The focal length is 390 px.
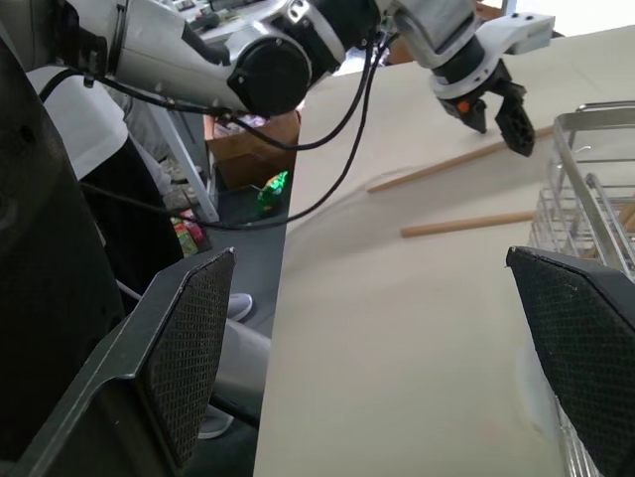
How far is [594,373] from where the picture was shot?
69 mm

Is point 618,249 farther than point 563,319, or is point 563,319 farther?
point 618,249

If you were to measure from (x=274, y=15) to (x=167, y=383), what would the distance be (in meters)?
0.32

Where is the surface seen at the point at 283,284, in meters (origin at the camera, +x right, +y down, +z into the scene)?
(-0.028, 0.043, 0.376)

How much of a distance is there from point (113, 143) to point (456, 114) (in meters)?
0.50

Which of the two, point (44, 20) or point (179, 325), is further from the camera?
point (44, 20)

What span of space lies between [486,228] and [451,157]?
0.404 ft

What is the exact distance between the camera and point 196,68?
0.31 m

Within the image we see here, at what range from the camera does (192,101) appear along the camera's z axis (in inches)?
12.79

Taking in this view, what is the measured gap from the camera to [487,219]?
1.237ft

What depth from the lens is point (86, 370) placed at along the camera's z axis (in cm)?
5.8

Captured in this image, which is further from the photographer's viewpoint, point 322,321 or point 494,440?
point 322,321

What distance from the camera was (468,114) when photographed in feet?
1.36

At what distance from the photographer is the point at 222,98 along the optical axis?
327 mm

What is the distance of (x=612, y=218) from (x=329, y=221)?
28.7 cm

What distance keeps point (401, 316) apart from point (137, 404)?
0.28 m

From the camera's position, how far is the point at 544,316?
86 mm

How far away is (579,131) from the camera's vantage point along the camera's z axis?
21.9 centimetres

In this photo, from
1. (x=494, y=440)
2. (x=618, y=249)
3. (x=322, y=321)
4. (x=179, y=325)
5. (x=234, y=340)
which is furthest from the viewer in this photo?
(x=234, y=340)

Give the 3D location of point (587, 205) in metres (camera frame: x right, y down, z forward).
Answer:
(0.120, -0.015, 0.169)

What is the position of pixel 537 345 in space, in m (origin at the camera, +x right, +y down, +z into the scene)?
(0.052, 0.024, 0.090)

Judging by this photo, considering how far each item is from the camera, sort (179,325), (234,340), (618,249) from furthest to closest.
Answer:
(234,340), (618,249), (179,325)

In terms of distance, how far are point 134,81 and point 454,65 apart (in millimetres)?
285
